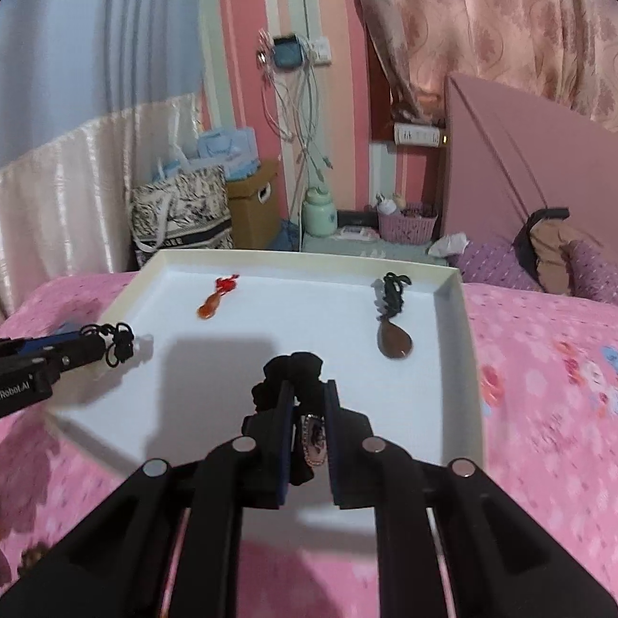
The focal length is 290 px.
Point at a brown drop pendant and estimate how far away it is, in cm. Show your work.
Location: (394, 342)
Endpoints: (382, 354), (400, 328)
Span in the image = √((400 - 382)² + (354 - 328)²) = 32 px
Physical span ≈ 2.6 cm
Depth = focal length × physical span / span in the image = 290 × 2.6 / 32 = 23.6 cm
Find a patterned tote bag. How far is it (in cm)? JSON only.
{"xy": [183, 211], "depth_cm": 60.2}
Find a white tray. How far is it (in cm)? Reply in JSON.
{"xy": [180, 398], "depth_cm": 21.2}
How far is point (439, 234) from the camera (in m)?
0.863
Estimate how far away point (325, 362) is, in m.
0.228
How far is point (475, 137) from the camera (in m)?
0.628
